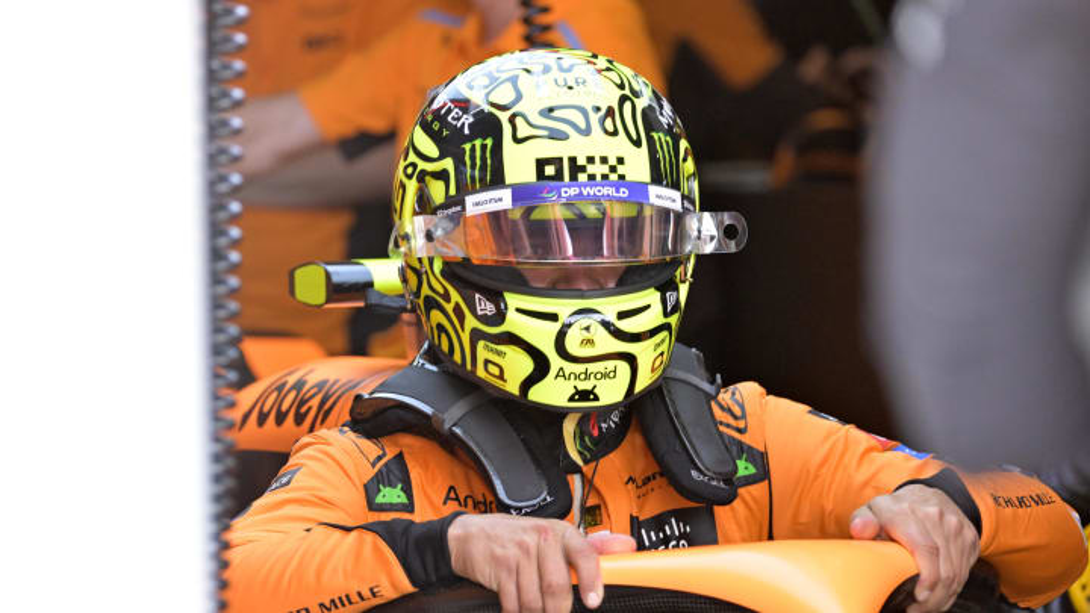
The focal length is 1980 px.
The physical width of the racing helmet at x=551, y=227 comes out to 0.3 metres.
